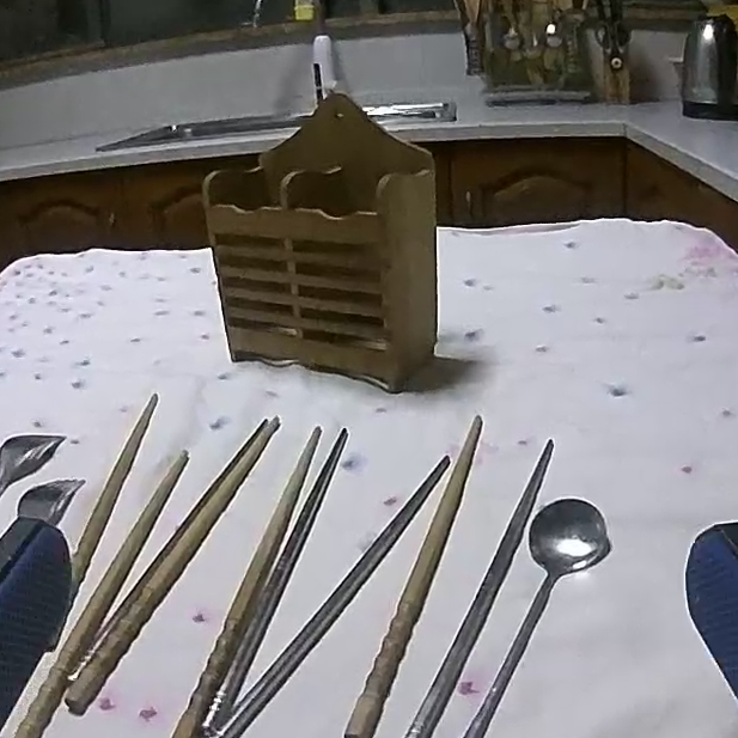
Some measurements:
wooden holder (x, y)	(325, 257)
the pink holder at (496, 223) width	pink holder not found
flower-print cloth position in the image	(601, 353)
